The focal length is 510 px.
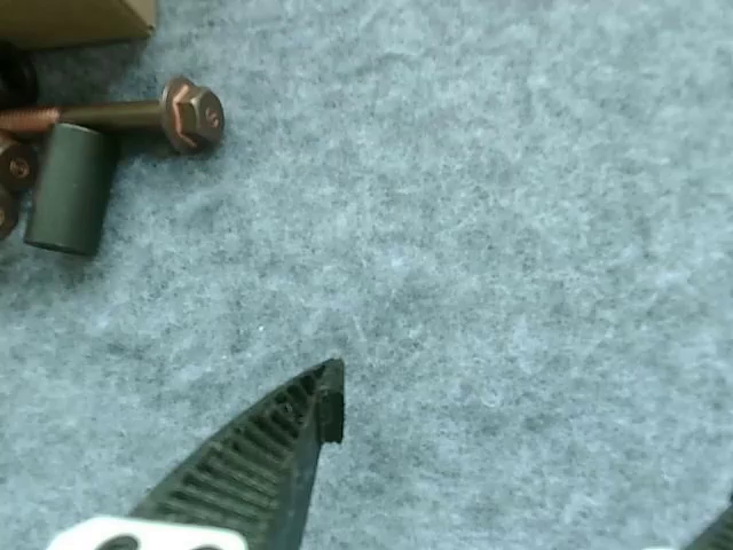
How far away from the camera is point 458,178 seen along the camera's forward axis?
140mm

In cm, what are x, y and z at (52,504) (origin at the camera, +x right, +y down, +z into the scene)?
(-9.2, 6.4, 14.4)

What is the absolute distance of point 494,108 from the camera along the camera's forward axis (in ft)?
0.463

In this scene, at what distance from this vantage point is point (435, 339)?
0.444 feet

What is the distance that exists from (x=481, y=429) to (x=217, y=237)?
0.292 feet

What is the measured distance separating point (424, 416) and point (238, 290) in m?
0.061

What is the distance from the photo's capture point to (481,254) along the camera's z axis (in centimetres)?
13.6

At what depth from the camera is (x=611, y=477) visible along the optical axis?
0.412 ft

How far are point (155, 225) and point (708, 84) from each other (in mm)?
155

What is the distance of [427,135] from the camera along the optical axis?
5.61 inches

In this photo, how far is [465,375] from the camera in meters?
0.133

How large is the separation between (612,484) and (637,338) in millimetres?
36

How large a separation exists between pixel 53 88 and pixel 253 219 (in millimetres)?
80

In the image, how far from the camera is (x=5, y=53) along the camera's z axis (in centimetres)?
15.2

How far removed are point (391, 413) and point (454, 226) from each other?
2.05 inches

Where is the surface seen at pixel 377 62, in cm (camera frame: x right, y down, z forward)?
(-0.1, -6.1, 14.8)

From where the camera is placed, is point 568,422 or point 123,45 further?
point 123,45

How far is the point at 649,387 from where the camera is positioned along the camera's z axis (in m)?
0.127

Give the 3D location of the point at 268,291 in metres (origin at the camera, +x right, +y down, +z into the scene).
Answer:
(-0.031, 0.005, 0.143)

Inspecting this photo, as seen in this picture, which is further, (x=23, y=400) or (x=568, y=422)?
(x=23, y=400)

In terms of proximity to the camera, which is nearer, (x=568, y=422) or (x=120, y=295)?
(x=568, y=422)
